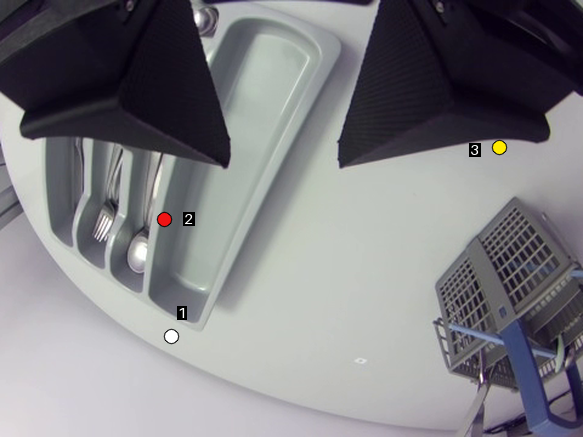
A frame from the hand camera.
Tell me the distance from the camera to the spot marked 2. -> 255 millimetres.
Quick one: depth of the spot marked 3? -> 199 millimetres.
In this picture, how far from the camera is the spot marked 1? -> 468 millimetres.
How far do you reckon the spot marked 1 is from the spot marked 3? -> 589 millimetres.
